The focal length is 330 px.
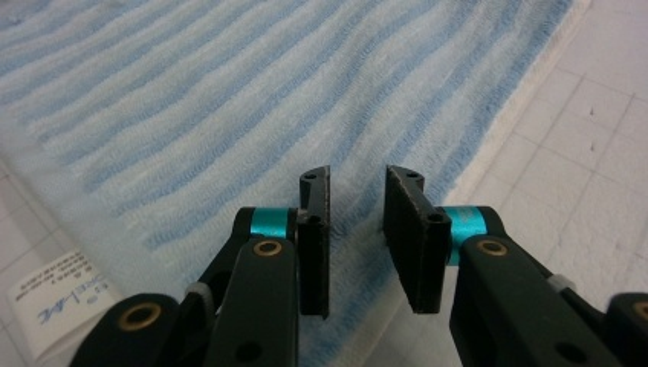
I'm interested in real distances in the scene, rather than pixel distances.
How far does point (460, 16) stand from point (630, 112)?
88mm

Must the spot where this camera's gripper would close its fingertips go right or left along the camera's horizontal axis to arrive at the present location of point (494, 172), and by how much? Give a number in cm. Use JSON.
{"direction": "right", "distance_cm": 5.4}

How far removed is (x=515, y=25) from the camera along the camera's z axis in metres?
0.167

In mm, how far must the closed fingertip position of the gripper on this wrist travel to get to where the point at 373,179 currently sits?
16

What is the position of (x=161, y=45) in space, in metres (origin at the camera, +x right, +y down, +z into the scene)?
(-0.084, -0.071, 0.171)

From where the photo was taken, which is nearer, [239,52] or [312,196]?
[312,196]

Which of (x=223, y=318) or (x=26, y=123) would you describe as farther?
(x=26, y=123)

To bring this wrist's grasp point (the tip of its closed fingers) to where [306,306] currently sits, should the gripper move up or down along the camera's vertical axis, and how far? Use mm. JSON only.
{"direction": "down", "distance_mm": 22}

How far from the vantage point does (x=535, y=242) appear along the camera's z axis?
4.26 inches

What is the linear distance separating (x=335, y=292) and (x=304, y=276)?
0.105ft

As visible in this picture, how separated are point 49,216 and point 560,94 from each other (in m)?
0.210

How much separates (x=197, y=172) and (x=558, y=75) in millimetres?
161

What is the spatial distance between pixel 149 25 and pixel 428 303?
7.72 inches

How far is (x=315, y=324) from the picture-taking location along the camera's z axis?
0.320 feet

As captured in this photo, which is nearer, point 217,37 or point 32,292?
point 32,292

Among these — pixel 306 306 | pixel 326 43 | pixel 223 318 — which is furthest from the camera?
pixel 326 43

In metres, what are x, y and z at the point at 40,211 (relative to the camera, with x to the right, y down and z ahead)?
(-0.105, 0.011, 0.123)

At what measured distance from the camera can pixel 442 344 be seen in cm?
9.3

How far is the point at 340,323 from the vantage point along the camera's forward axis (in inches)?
3.84

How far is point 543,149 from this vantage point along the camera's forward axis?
0.127 m

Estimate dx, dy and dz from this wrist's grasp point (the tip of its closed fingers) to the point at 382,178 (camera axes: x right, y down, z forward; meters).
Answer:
(0.013, -0.008, 0.010)

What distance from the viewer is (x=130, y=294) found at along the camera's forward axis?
10.5 cm

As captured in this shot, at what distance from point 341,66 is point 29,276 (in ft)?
0.468

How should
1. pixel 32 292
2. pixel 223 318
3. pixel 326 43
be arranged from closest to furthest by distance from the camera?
pixel 223 318 → pixel 32 292 → pixel 326 43

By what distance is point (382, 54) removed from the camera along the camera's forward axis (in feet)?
0.518

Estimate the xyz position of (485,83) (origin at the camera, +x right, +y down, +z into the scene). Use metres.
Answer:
(0.072, -0.044, 0.147)

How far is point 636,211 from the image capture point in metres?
0.112
